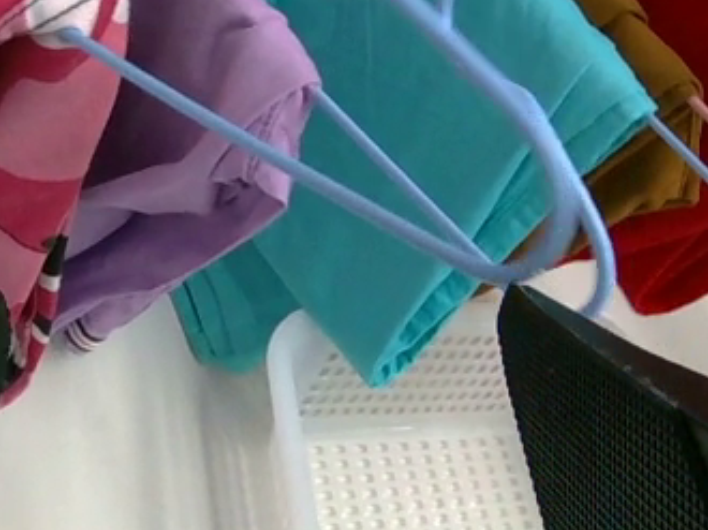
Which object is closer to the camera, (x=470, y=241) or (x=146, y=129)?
(x=146, y=129)

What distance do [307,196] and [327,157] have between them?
0.024 metres

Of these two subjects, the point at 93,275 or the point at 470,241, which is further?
the point at 470,241

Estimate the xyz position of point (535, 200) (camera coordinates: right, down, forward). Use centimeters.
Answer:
(7.9, -2.9, 38.0)

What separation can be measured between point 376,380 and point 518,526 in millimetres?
208

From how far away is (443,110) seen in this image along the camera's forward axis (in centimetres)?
39.0

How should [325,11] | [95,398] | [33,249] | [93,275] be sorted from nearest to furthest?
[33,249], [93,275], [325,11], [95,398]

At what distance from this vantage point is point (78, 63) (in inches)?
8.32

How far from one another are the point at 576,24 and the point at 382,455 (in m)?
0.315

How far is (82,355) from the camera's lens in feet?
1.633

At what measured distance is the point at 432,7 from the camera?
38.7cm

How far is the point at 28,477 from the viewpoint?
0.448m

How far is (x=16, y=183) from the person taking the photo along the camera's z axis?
241mm

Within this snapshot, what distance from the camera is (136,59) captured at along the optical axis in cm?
28.3

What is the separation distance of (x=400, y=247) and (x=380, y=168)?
0.133 feet

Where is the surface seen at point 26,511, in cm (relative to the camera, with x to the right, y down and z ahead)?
(-17.4, 13.2, 43.9)

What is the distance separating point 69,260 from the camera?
344 millimetres

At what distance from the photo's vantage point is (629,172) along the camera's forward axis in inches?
15.68

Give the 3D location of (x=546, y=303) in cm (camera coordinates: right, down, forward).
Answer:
(3.0, 0.6, 13.7)

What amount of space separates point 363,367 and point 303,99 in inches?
8.07

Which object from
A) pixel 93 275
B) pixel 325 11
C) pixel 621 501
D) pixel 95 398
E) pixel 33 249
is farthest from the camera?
pixel 95 398
